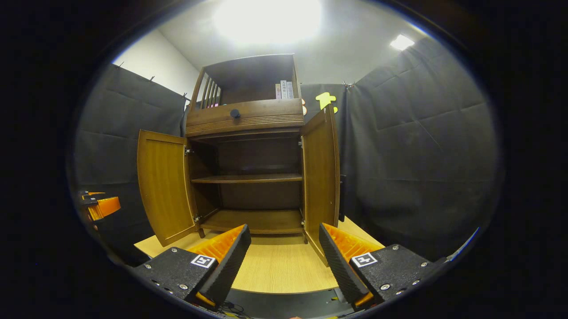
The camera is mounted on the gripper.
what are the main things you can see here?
wooden cabinet, black curtains, gripper fingers, ceiling light
What distance is the brown wooden shoe cabinet at 245,118 from the camera at? Roughly is fine.
roughly 55 centimeters
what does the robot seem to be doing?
it seems to be working with the wooden cabinet, maybe opening or closing its doors.
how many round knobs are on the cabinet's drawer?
there is one round knob on the drawer.
Give me the depth of the bottom shelf at 257,220. Roughly is fine.
roughly 71 centimeters
